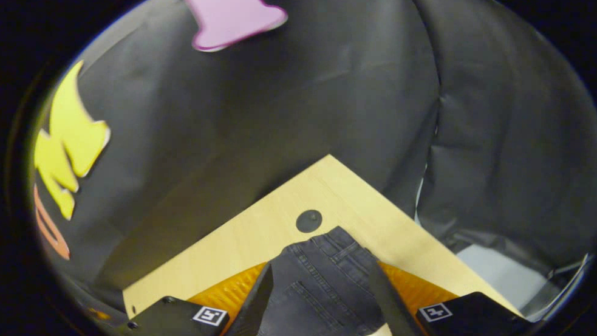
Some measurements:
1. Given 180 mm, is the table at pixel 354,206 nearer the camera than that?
No
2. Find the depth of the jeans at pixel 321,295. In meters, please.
0.230 m
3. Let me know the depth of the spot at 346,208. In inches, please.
13.7 in
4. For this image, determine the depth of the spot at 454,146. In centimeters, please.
53.9 cm
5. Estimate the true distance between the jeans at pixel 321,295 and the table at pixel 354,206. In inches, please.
7.3 in
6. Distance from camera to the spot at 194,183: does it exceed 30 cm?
Yes
